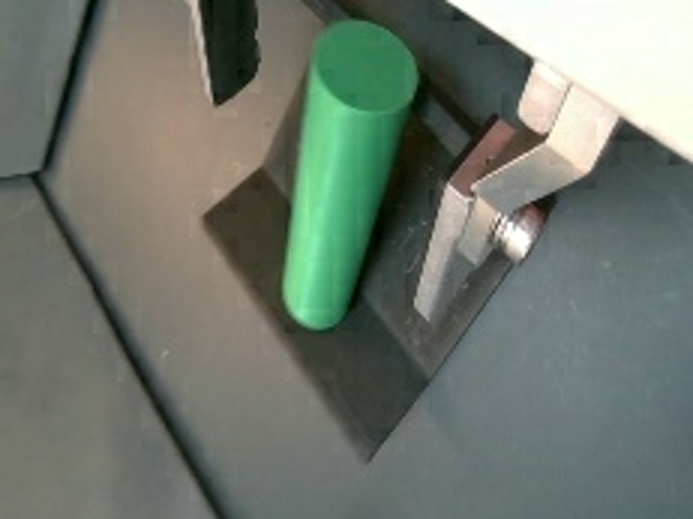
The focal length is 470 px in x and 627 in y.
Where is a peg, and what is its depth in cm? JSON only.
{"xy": [343, 172], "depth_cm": 14.9}
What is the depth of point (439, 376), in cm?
21.5
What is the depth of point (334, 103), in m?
0.134
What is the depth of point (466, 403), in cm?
20.9
